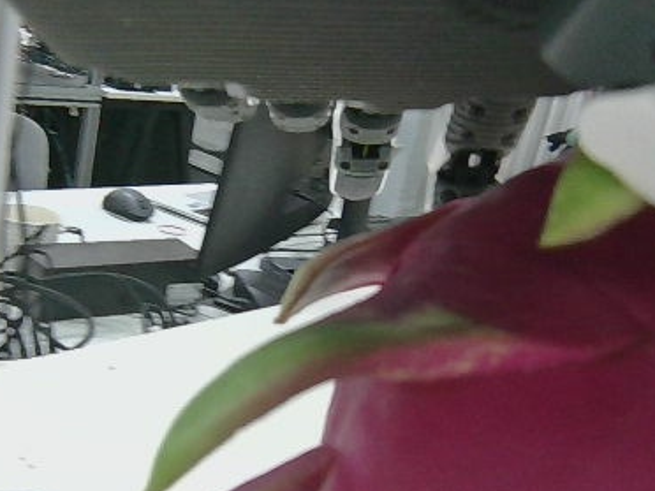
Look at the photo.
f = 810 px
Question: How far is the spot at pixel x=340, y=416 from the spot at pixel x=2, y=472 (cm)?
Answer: 47.6 centimetres

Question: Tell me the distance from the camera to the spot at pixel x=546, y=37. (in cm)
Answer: 8.5 centimetres

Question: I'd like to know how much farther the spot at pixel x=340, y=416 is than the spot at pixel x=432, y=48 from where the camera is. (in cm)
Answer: 2.9 centimetres

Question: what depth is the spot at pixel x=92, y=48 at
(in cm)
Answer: 9.3 centimetres

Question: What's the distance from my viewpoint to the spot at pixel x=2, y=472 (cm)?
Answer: 52.2 centimetres

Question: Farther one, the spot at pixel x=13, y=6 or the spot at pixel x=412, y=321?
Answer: the spot at pixel x=412, y=321

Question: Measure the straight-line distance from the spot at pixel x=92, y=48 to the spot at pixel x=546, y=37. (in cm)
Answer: 4.9 centimetres

